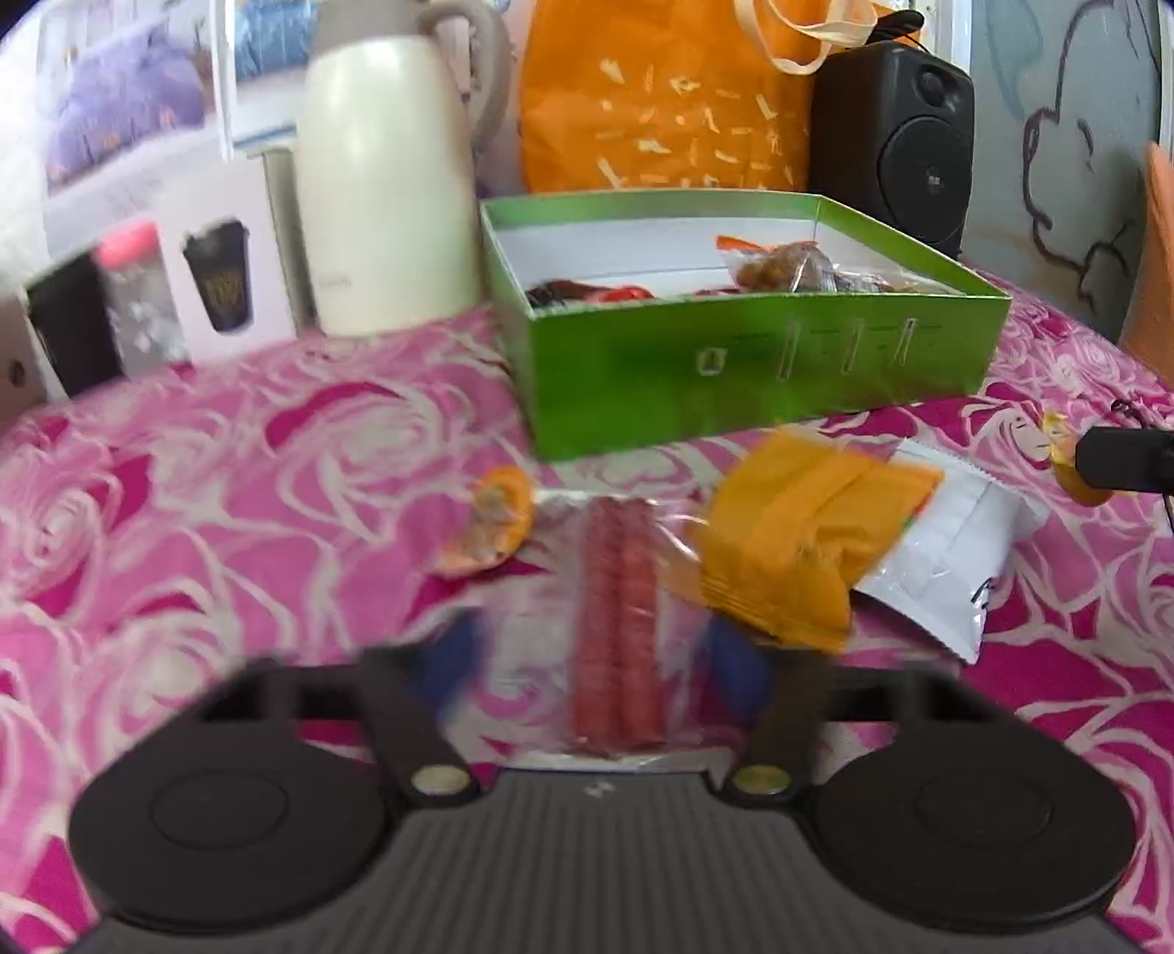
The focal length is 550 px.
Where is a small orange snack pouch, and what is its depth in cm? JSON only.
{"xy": [494, 529], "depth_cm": 17.2}
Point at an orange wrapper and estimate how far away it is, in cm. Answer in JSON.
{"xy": [797, 547], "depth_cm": 14.8}
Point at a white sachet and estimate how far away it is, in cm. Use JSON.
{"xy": [947, 562], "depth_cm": 14.9}
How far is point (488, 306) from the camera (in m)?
0.36
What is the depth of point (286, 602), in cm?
15.4
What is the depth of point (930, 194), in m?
0.35
